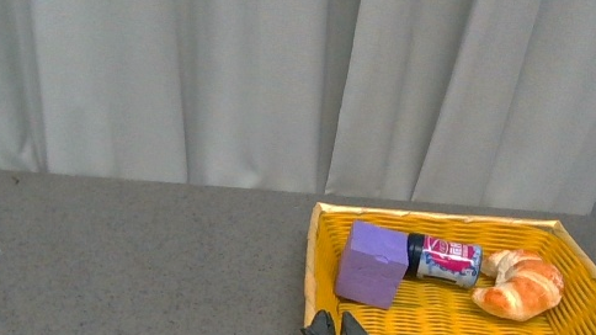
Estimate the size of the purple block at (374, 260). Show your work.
True size ~ 7.9 cm
Opposite edges: (363, 301), (384, 228)
Size in the image = sqrt((384 - 363)**2 + (301 - 228)**2) = 76 px
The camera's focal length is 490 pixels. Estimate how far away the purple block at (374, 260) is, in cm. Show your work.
Distance = focal length * true size / size in the image = 490 * 7.9 / 76 = 50.9 cm
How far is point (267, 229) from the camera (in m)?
0.632
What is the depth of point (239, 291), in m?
0.530
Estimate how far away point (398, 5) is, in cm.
55.7
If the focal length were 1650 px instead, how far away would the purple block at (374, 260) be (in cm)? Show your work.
Distance = focal length * true size / size in the image = 1650 * 7.9 / 76 = 171.5 cm
